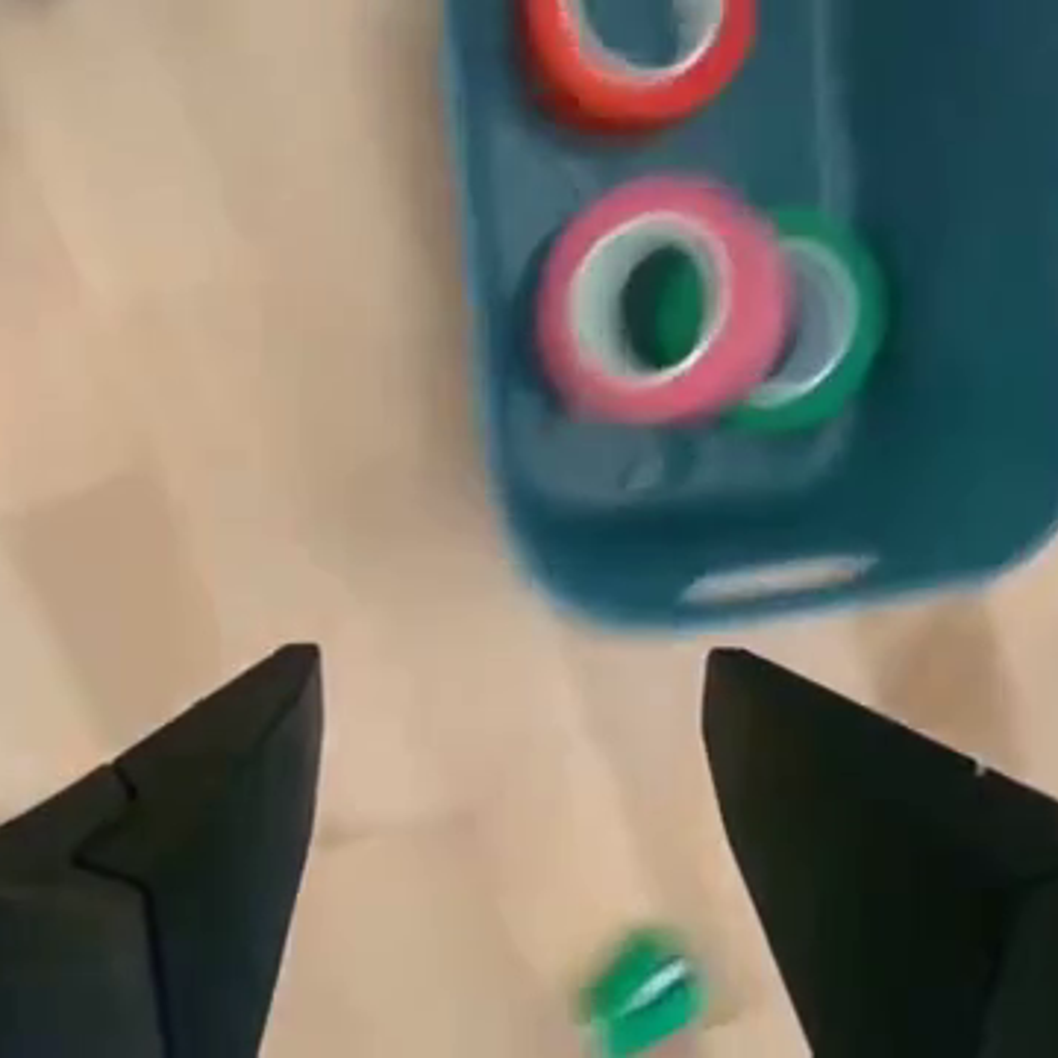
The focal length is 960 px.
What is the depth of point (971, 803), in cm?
6.9
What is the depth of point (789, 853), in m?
0.086
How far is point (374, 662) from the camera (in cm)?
29.1
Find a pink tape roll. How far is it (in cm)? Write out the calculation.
Location: (683, 216)
Edges: (539, 301), (789, 301)
Apparent size = 789 - 539 = 250 px
Actual size: about 6.4 cm
Depth = focal length * actual size / apparent size = 960 * 6.4 / 250 = 24.6 cm
